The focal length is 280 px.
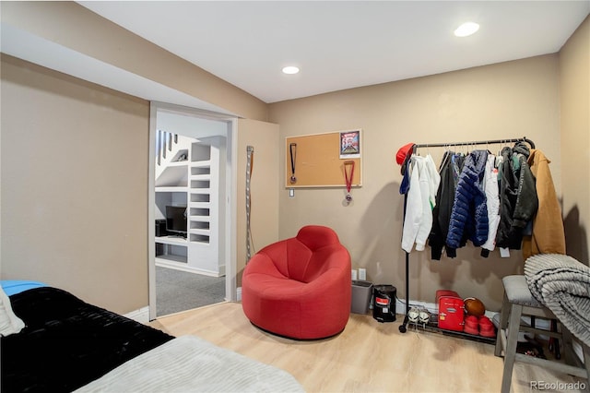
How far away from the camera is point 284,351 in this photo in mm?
2174

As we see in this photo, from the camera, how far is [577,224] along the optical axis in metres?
2.00

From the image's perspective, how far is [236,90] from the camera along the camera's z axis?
317 centimetres

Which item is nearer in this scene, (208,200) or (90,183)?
(90,183)

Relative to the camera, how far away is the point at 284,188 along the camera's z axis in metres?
3.65

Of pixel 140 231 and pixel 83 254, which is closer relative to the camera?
pixel 83 254

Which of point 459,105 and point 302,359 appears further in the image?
point 459,105

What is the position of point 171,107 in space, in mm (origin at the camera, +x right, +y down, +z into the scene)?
(-1263, -906, 2812)

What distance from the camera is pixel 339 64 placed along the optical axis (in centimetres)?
260

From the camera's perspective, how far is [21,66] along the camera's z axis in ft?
6.11

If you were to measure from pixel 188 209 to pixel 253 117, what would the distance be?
2269 mm

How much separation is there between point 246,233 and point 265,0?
7.79 feet

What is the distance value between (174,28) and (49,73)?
0.96 metres

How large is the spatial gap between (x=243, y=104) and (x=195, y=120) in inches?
25.7

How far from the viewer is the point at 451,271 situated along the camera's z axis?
8.92 feet

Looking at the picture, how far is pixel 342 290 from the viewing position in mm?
2396

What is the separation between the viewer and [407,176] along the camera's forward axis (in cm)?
250

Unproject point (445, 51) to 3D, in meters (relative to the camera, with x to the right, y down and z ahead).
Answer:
(1.27, -1.23, 2.33)

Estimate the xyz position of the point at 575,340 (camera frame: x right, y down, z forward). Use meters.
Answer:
(2.01, 1.03, 1.98)

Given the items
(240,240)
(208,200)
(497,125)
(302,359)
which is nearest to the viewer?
(302,359)

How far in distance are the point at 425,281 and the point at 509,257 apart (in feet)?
2.49

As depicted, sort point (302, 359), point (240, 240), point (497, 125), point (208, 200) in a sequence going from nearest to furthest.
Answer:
point (302, 359) < point (497, 125) < point (240, 240) < point (208, 200)

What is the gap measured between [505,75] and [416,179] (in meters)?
1.28
